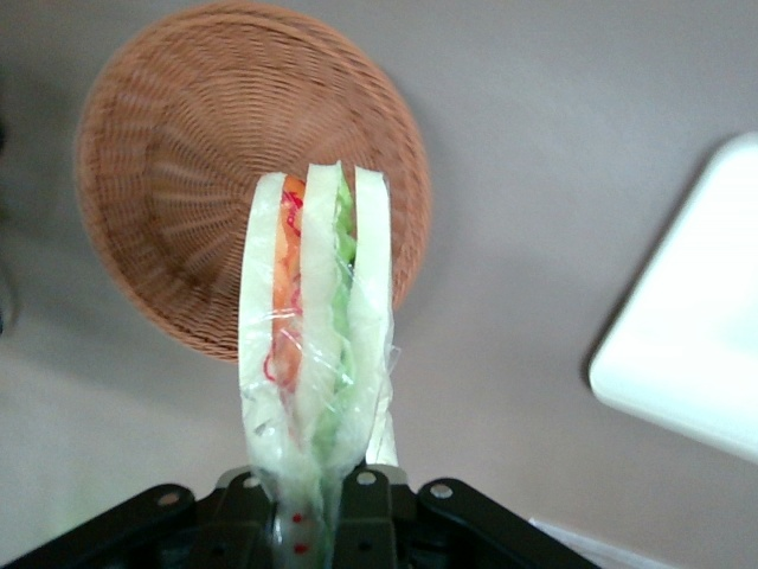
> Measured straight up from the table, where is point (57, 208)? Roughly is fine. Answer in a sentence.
It's 0 centimeters up.
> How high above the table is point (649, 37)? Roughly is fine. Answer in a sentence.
Its height is 0 centimeters.
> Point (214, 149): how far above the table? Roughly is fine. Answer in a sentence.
It's 2 centimeters up.
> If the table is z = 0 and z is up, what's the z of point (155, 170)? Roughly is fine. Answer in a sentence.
It's 2 centimeters up.
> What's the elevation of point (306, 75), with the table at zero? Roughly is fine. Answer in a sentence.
It's 2 centimeters up.
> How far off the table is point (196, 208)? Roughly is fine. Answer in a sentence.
It's 2 centimeters up.
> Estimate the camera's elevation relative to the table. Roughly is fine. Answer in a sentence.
The camera is at 43 centimeters.
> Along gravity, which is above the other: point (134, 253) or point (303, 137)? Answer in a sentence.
It's point (134, 253).
